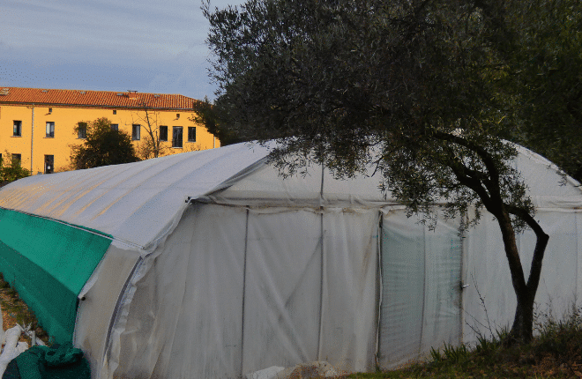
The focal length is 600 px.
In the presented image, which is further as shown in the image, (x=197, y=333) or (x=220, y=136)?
(x=220, y=136)

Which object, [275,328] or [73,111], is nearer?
[275,328]

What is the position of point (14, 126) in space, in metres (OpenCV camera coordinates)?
(-21.45, -4.90, 47.10)

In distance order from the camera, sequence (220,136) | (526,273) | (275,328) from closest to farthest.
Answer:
(275,328) → (526,273) → (220,136)

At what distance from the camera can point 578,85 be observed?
16.0 feet

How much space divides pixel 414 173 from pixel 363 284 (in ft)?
7.90

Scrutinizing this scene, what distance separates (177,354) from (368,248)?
298 centimetres

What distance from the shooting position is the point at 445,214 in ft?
24.6

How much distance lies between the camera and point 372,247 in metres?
8.37

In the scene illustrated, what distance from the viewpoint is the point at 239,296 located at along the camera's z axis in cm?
739

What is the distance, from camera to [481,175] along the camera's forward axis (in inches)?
258

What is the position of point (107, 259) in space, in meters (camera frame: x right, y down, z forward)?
(-2.34, 0.89, 7.72)

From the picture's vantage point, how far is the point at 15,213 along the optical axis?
1716 centimetres

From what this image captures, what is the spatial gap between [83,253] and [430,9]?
6209mm

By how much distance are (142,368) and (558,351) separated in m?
4.63

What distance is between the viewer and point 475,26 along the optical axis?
509 cm

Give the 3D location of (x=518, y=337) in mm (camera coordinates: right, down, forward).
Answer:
(2745, 1785, 7201)

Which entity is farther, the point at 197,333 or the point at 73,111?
the point at 73,111

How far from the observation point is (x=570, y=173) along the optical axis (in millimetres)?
5664

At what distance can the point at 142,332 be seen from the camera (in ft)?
21.7

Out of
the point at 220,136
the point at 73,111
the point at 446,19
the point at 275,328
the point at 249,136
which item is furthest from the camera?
the point at 73,111

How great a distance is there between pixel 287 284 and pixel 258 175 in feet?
4.77

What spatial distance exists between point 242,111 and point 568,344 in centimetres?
450
